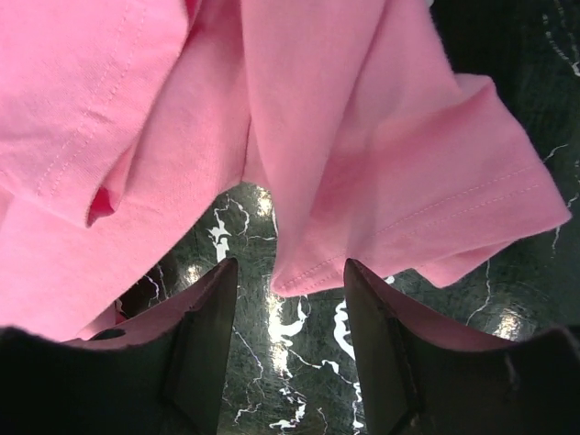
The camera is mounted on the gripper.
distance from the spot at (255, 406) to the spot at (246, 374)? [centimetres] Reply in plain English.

In the real scene, the spot at (255, 406) and the spot at (246, 374) are separated by 3.6 centimetres, point to point.

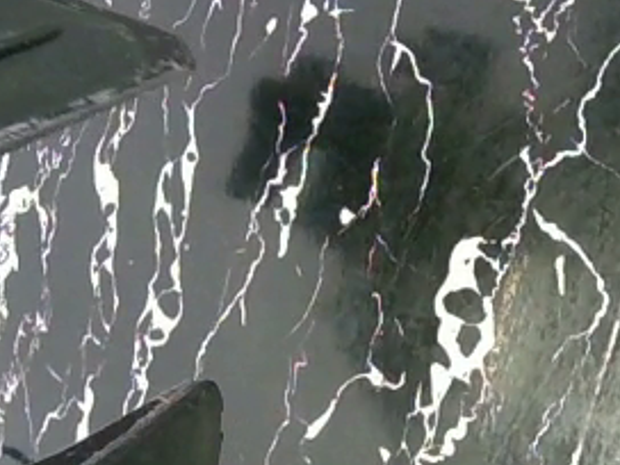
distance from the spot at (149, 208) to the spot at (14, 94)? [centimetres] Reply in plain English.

In the real scene, the spot at (149, 208) and the spot at (14, 94) are separated by 14.1 centimetres, point to point.

